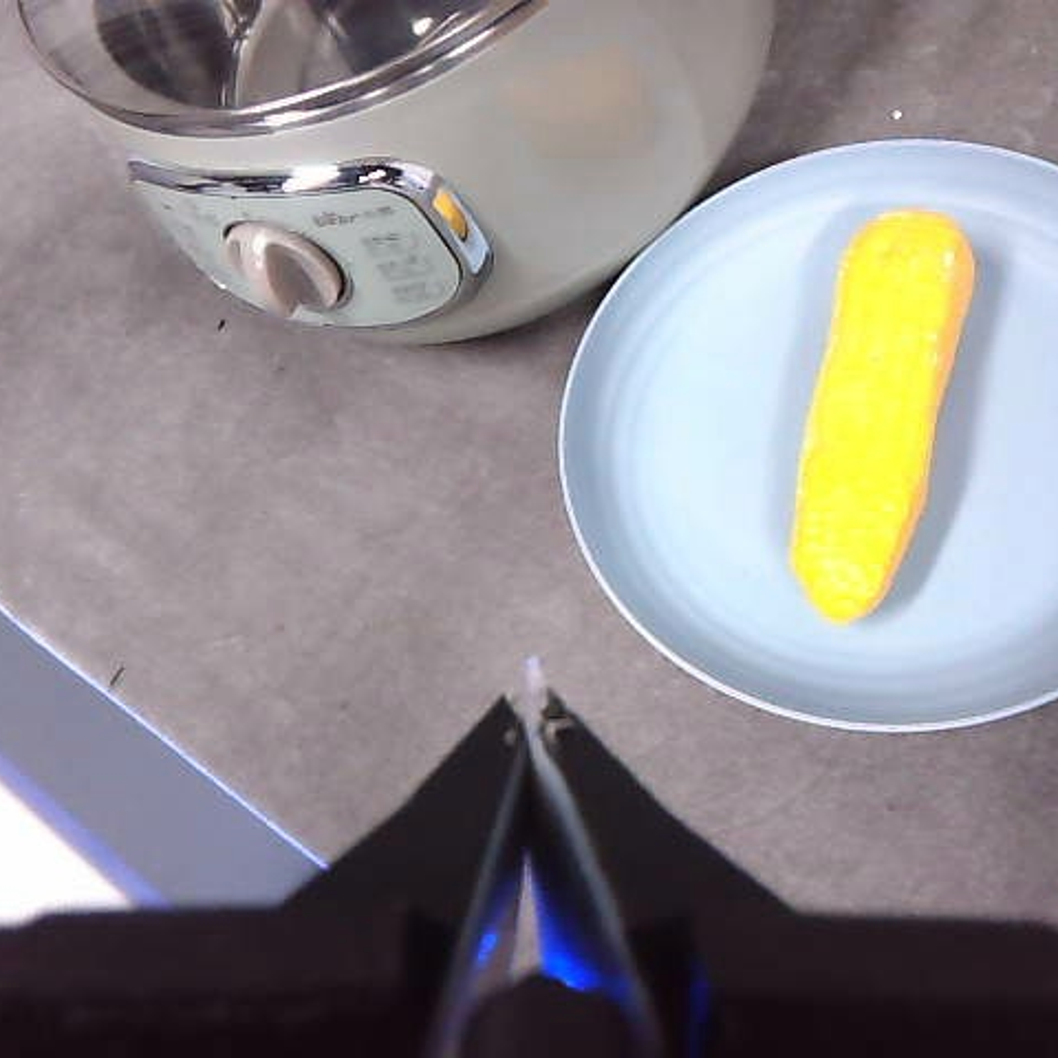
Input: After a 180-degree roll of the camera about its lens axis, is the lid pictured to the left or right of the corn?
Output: right
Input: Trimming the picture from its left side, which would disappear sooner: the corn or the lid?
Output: the lid
